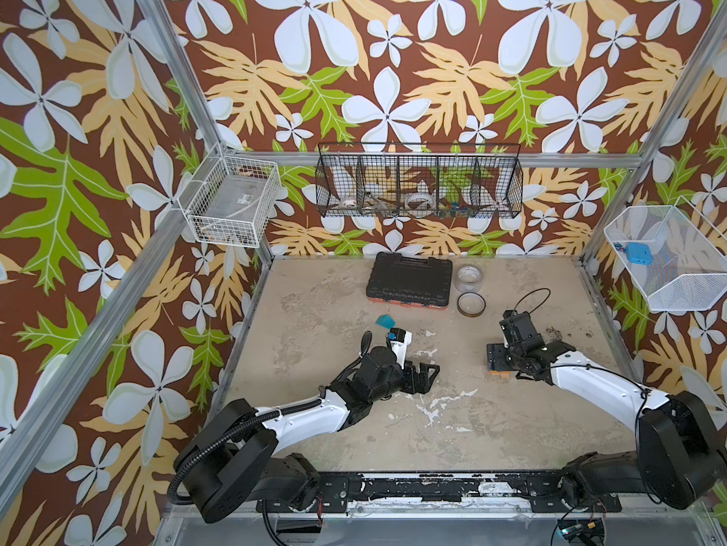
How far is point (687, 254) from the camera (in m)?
0.809
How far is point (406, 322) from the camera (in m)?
1.051
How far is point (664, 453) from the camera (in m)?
0.423
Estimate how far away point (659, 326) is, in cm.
89.8
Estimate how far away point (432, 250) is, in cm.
125.9
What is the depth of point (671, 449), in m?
0.424
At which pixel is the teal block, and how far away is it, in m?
(384, 321), 1.031 m
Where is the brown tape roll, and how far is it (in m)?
(470, 304), 1.093 m
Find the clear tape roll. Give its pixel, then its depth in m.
(469, 278), 1.164 m
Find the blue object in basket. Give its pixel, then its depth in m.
(638, 253), 0.873 m
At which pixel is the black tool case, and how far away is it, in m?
(422, 283), 1.087 m
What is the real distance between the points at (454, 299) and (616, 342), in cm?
52.5
